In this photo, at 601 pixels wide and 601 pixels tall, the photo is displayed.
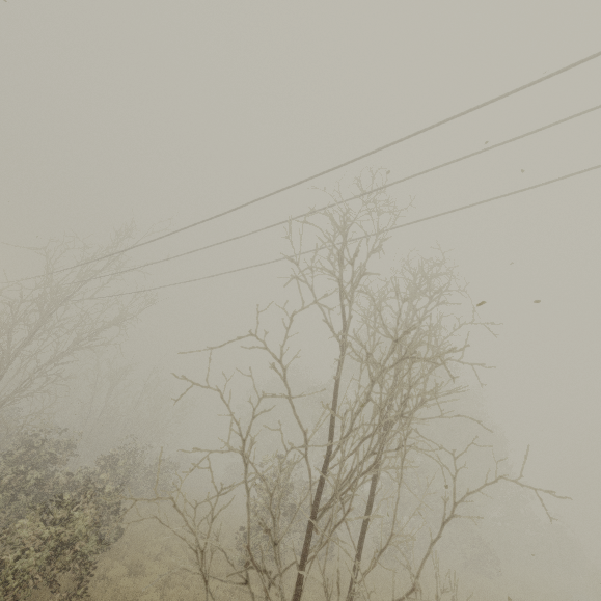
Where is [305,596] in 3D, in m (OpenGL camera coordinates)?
(0.17, -9.92, -10.77)

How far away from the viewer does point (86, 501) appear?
9.09m

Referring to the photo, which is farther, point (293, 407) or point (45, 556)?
point (45, 556)

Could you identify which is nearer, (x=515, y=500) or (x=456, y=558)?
(x=456, y=558)

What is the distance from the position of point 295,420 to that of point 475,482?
1968cm

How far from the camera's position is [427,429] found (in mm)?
28551

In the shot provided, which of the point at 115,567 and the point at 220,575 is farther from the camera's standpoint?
the point at 220,575

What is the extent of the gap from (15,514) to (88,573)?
5.38 metres

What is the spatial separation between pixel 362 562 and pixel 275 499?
27.0 ft

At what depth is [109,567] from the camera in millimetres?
10156

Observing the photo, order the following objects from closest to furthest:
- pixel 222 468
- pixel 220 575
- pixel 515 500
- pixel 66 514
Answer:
pixel 66 514, pixel 220 575, pixel 515 500, pixel 222 468

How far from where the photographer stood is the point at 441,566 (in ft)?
67.0

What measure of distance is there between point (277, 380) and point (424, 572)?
27034 mm

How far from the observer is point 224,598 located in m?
9.59

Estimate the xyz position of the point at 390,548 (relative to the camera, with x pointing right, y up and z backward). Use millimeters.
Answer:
(5151, -14233, -18521)

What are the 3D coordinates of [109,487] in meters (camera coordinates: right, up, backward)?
(-6.77, -6.68, -11.54)

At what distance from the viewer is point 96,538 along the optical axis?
8309 mm

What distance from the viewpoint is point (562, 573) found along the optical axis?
27.3 m

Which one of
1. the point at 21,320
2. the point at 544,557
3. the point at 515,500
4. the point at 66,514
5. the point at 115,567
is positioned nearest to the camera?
the point at 66,514

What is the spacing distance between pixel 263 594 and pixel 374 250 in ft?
38.5
